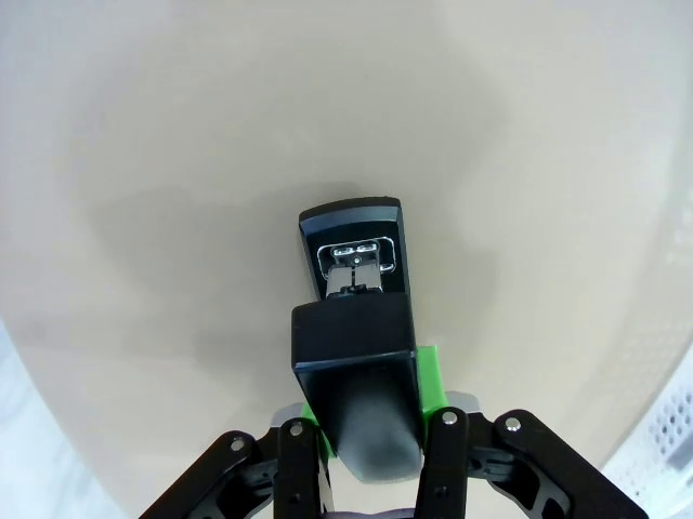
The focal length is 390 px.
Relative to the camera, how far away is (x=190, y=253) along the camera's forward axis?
0.139m

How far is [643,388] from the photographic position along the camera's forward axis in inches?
8.58

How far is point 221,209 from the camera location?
131 mm

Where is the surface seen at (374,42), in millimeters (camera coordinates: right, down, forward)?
(8, -69, 107)

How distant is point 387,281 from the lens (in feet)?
0.421

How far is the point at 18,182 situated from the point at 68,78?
50 mm

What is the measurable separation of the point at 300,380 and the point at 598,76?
0.145 metres

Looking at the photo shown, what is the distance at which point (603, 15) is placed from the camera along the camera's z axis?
0.329 ft

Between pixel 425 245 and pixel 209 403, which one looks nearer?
pixel 425 245

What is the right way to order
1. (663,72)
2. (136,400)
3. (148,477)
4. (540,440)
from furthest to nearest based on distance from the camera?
(148,477) > (136,400) > (663,72) > (540,440)

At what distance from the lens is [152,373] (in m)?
0.168

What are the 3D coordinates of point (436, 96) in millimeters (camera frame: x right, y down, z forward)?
(29, -55, 117)

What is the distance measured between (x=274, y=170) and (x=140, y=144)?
4.8cm

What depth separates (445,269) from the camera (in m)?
0.151

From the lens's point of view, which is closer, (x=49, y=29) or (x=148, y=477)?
(x=49, y=29)

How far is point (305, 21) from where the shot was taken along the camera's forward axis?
0.102 meters

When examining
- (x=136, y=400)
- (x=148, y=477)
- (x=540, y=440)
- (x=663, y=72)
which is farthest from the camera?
(x=148, y=477)

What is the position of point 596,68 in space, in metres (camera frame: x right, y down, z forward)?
(0.091, -0.073, 0.111)

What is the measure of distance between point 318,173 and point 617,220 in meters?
0.131

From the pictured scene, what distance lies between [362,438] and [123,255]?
111mm

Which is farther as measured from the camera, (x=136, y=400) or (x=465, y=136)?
(x=136, y=400)

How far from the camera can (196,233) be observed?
135mm

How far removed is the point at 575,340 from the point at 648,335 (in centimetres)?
6.4
